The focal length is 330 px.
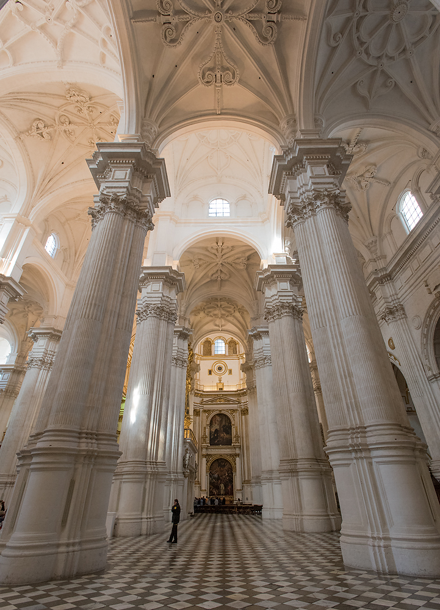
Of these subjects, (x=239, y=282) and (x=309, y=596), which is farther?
(x=239, y=282)

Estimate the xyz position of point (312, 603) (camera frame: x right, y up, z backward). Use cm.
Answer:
(100, -323, -362)

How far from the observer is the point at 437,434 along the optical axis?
42.9 ft

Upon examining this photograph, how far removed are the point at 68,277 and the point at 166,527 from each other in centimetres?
1469

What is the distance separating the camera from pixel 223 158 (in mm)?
18062

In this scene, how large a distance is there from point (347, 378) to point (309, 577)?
3211 mm

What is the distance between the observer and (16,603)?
3658 mm

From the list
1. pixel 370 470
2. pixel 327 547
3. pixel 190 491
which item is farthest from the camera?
pixel 190 491

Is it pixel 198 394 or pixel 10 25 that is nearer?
pixel 10 25

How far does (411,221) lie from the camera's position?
1546cm

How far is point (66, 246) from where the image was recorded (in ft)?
65.9

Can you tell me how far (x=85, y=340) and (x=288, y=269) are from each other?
33.0 feet

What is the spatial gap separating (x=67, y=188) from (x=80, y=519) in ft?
51.2

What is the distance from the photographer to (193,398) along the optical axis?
114 ft

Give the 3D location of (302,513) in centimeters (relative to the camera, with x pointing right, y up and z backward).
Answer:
(247, -624, -1002)

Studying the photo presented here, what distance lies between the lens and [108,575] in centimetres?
497

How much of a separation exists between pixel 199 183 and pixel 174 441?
545 inches

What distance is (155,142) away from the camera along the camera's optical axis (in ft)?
34.7

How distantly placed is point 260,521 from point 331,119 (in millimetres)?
15940

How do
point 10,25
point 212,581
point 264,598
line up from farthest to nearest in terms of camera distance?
1. point 10,25
2. point 212,581
3. point 264,598

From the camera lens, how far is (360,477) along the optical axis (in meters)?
5.55

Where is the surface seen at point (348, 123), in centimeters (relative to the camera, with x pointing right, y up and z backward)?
(433, 611, -1126)

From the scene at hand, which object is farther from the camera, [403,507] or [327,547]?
[327,547]
